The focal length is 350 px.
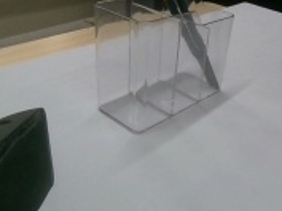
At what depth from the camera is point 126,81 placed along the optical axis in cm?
28.8

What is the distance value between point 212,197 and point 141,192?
1.98 inches

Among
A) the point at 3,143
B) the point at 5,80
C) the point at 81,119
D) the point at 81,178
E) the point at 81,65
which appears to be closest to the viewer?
the point at 3,143

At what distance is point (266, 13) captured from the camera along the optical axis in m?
0.638

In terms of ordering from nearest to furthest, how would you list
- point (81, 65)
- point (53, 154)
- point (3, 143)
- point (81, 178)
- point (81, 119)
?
point (3, 143) → point (81, 178) → point (53, 154) → point (81, 119) → point (81, 65)

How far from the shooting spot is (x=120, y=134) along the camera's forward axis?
301 mm

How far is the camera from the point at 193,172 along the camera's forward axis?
0.263 metres

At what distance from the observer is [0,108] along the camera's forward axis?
1.078 feet

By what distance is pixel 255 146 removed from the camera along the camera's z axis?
291mm

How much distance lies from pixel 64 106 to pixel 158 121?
0.297 feet

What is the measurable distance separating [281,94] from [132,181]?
0.211 metres

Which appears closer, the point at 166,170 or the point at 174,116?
the point at 166,170

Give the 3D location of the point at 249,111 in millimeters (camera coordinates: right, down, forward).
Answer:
(109, 6, 337)

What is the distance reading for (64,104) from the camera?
33.9 cm

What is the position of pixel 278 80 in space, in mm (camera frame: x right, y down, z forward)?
(166, -31, 402)

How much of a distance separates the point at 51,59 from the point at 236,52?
0.792 ft

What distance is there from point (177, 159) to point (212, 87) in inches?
4.42

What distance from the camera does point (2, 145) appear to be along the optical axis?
2.98 inches

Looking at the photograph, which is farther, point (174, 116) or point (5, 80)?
point (5, 80)

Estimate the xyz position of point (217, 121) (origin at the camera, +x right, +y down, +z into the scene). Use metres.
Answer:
(0.073, 0.015, 0.323)

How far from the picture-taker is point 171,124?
0.316 m

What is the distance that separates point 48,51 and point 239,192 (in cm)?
34.2
